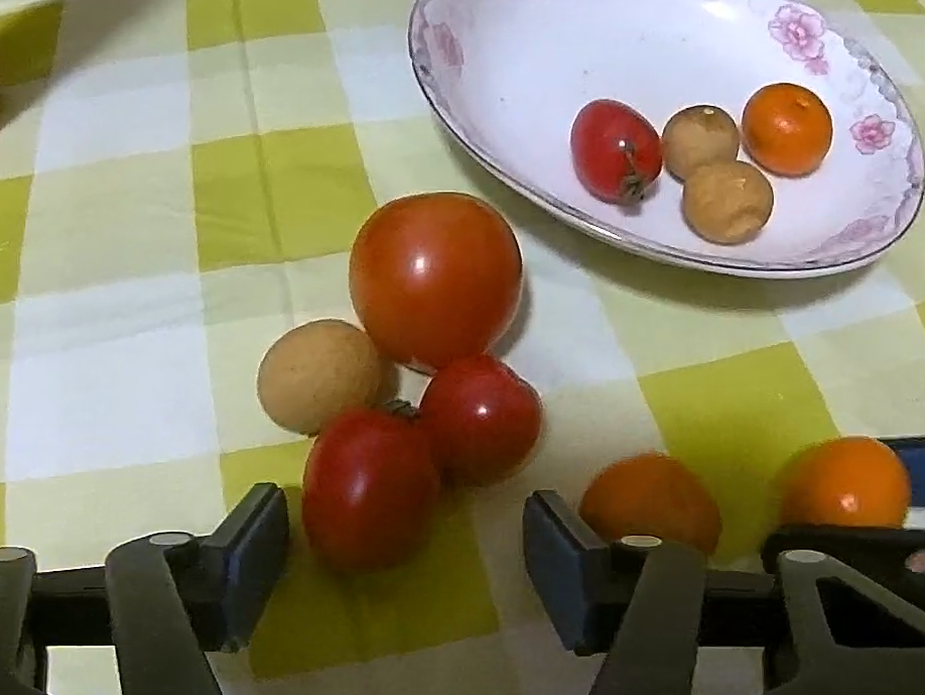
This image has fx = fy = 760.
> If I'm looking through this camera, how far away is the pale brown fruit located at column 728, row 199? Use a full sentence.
The picture puts the pale brown fruit located at column 728, row 199 at a depth of 20.2 cm.
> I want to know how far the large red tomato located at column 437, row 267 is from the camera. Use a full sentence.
The depth of the large red tomato located at column 437, row 267 is 17.2 cm.
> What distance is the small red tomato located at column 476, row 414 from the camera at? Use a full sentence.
The scene depth at the small red tomato located at column 476, row 414 is 16.6 cm.
